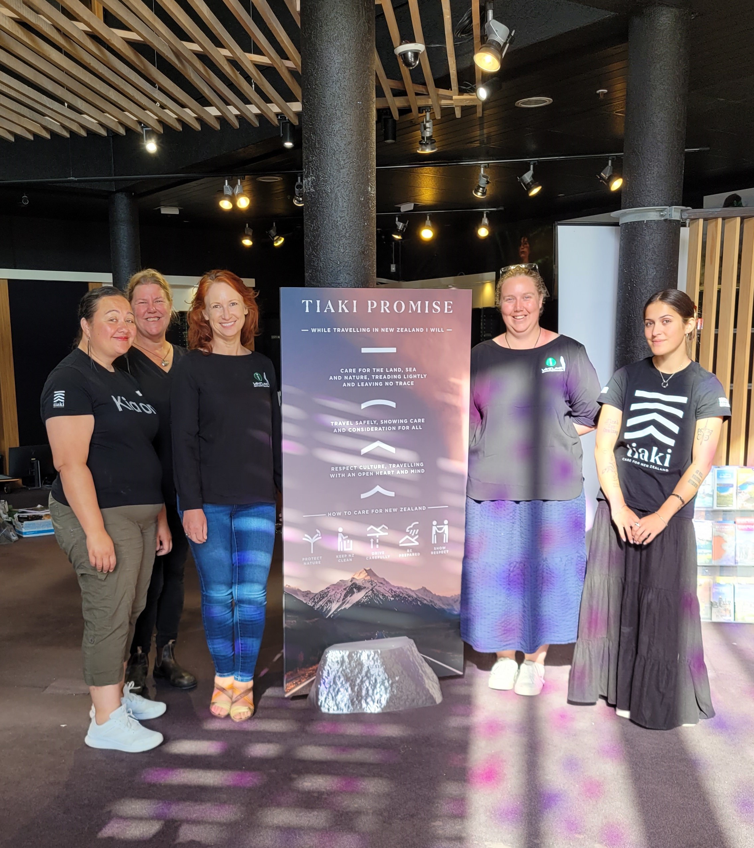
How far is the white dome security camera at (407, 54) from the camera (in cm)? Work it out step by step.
Edges: (394, 51), (425, 51)
Physical size ≈ 15.2 cm
Apparent size = 425 − 394 = 31 px
Focal length ≈ 700 px
Depth = focal length × physical size / apparent size = 700 × 15.2 / 31 = 343.2 cm
